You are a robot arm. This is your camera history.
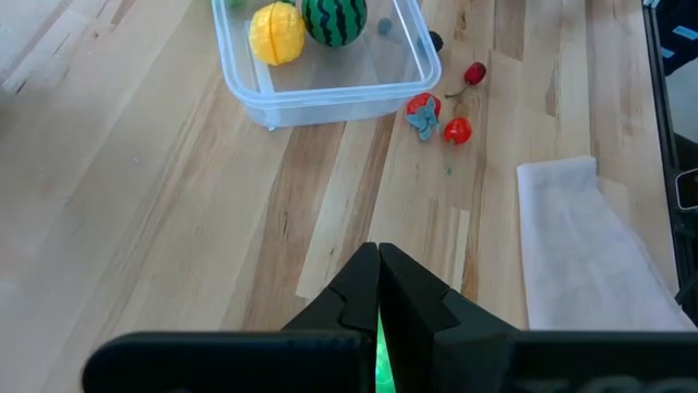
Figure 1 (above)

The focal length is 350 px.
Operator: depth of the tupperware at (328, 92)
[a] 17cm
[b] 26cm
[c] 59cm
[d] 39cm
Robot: b
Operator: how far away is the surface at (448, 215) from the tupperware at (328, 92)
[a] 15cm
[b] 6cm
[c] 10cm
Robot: a
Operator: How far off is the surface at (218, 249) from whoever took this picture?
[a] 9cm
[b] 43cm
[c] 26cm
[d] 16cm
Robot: c
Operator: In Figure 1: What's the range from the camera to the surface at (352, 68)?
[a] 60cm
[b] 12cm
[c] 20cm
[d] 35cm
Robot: d
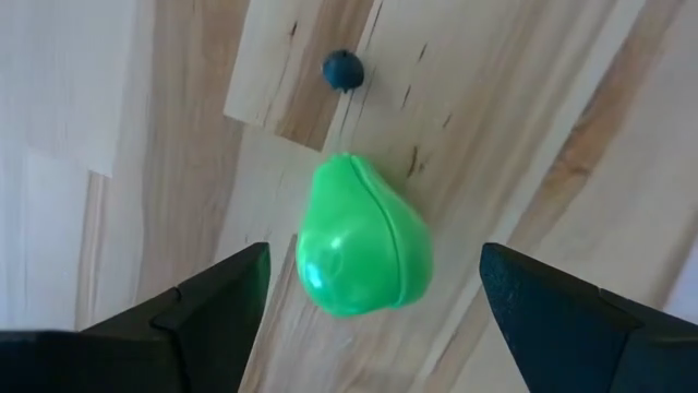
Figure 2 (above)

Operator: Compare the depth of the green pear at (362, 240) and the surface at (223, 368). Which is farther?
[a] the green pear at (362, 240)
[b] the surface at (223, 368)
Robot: a
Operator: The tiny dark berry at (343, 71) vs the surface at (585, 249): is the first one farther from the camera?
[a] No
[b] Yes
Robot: a
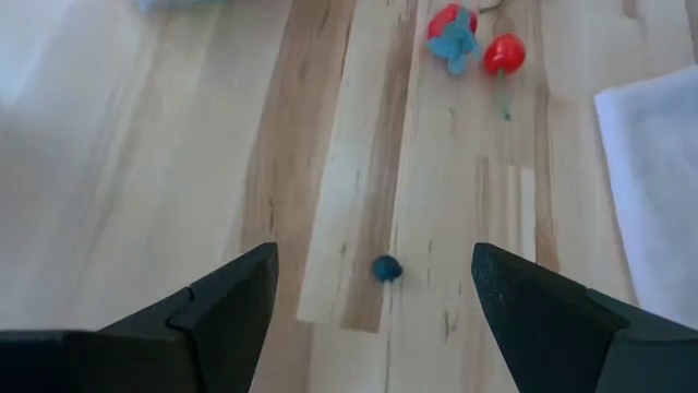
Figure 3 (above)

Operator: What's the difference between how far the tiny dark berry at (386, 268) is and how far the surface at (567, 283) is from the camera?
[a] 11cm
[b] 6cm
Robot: a
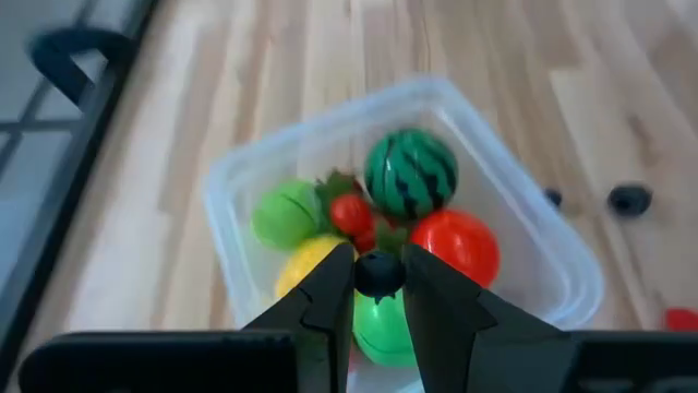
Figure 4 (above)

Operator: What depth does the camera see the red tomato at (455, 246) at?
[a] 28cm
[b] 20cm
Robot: b
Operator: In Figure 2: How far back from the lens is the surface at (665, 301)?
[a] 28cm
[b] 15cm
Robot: b
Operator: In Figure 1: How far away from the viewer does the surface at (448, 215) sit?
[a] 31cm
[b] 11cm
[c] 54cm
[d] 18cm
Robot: a
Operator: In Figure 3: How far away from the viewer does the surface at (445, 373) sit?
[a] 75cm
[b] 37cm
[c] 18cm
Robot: c
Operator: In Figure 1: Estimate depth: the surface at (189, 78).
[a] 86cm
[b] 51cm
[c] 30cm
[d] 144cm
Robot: c
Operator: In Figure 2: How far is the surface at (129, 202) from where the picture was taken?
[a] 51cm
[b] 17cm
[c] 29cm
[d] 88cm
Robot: b
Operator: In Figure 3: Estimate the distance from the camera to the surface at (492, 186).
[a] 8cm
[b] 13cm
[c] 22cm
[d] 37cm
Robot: c
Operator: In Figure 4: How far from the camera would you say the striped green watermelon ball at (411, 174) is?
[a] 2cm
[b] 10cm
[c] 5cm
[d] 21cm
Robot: d
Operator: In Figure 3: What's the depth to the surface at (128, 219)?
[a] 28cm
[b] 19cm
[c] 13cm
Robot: b
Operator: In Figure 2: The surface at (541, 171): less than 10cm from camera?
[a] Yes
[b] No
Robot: b
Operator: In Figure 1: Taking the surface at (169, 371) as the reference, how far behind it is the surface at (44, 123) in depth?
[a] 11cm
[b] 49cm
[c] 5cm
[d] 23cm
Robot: d
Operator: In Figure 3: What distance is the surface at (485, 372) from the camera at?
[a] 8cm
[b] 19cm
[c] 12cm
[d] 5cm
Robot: b
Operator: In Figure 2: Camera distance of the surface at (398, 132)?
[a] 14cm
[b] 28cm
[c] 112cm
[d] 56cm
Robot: a
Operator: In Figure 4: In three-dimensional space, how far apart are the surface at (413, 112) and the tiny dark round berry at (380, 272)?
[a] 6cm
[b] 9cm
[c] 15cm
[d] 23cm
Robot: d
